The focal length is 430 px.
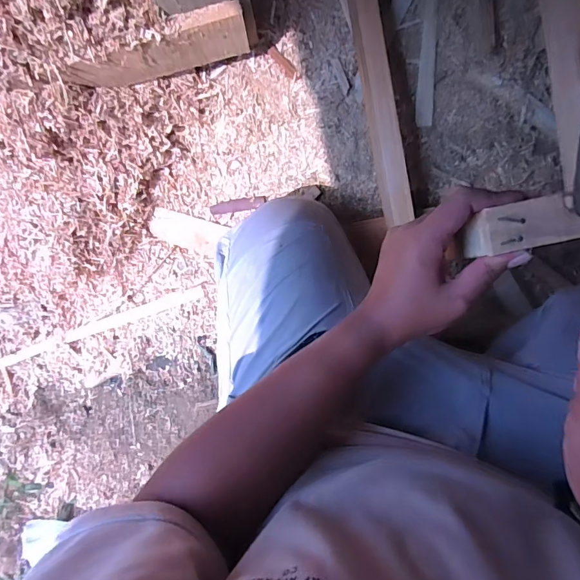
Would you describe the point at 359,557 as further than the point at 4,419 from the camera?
No

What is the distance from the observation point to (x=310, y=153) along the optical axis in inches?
28.02

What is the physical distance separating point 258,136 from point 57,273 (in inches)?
16.77

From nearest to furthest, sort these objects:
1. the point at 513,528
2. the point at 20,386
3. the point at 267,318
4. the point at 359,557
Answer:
the point at 359,557, the point at 513,528, the point at 267,318, the point at 20,386

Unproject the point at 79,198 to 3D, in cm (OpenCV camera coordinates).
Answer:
(-33.8, -14.8, 68.6)

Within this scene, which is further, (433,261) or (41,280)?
(41,280)

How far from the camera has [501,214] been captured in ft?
1.122

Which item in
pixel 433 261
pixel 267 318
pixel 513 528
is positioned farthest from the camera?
pixel 267 318

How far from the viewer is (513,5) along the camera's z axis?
2.150 feet

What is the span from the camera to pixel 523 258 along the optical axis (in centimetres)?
34.2

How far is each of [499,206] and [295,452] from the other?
257 millimetres

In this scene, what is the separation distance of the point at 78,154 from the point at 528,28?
28.22 inches

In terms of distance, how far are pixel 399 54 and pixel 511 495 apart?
25.05 inches

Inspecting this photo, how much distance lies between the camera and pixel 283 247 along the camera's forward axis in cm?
54.5

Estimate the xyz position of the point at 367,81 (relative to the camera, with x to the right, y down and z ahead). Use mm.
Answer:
(114, -307, 632)

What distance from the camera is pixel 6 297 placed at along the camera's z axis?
32.46 inches

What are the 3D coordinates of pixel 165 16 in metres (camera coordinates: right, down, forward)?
(-0.153, -0.338, 0.530)

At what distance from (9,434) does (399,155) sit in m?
1.031

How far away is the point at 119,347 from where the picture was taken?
90.7cm

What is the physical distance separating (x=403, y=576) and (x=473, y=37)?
28.78 inches

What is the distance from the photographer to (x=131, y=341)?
890mm

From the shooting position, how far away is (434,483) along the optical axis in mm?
322

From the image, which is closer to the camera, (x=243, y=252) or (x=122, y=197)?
(x=243, y=252)
